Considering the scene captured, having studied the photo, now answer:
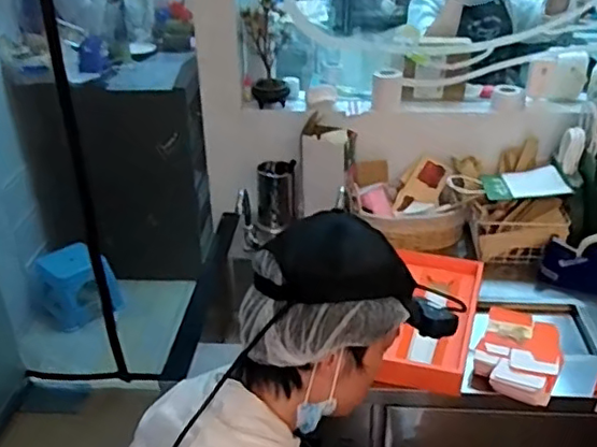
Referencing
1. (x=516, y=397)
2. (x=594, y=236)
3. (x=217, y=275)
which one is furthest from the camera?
(x=217, y=275)

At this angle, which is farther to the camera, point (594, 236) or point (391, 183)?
point (391, 183)

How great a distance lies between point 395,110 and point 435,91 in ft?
0.407

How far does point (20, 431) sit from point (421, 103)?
1.700 meters

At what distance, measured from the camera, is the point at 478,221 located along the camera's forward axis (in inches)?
60.93

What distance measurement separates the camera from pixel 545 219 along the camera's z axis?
61.83 inches

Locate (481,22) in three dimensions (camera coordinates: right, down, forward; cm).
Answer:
(68.5, -74.6, 245.4)

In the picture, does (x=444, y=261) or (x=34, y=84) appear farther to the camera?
(x=34, y=84)

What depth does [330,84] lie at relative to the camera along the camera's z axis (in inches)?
69.78

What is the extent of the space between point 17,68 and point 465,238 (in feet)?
6.036

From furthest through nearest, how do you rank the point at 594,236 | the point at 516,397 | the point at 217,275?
the point at 217,275
the point at 594,236
the point at 516,397

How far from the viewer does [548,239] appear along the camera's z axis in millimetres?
1535

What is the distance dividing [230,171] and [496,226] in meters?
0.728

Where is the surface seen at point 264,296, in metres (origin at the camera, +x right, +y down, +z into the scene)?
(-0.043, 0.092, 0.785)

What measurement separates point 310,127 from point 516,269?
2.071ft

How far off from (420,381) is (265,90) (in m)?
0.909

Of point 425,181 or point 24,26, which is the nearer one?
point 425,181

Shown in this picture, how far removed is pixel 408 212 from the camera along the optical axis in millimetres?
1710

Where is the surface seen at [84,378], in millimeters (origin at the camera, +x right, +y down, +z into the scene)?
(-788, 575, 2300)

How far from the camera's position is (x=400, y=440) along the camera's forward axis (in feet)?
4.677

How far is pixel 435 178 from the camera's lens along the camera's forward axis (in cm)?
172.9

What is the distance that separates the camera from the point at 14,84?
2521 mm

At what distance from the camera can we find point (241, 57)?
1.705 m
